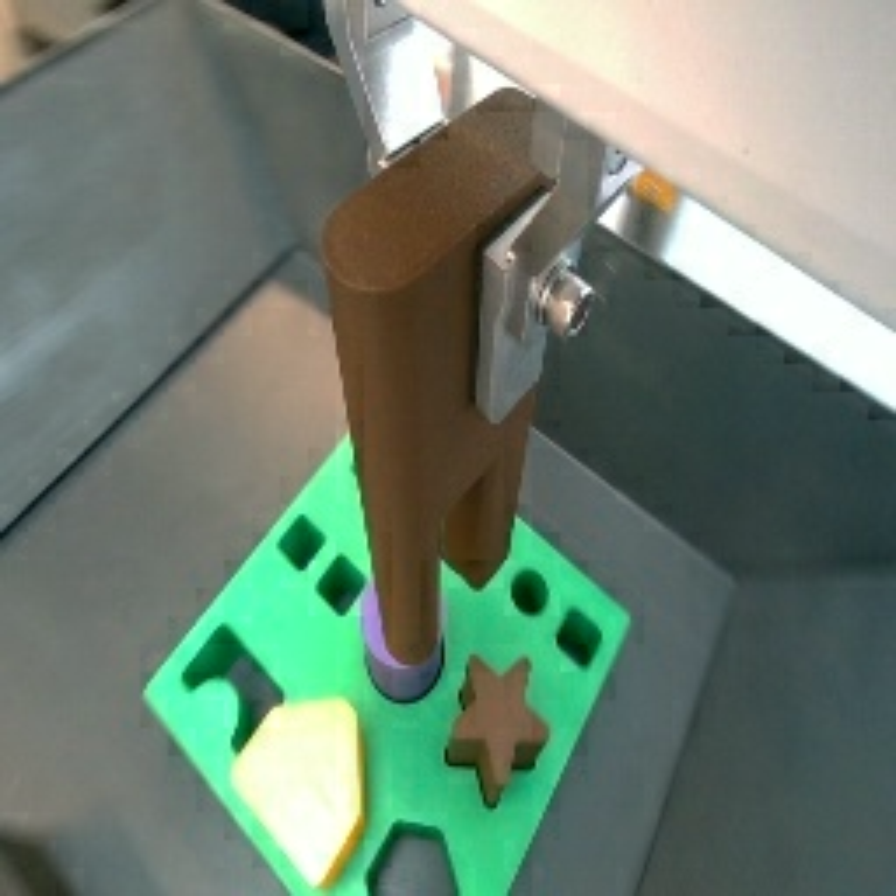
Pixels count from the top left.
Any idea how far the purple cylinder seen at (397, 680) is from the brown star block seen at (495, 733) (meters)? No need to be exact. ~0.06 m
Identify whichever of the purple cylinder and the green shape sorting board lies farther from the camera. The green shape sorting board
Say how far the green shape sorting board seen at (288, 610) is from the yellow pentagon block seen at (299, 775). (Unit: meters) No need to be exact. ~0.10 m
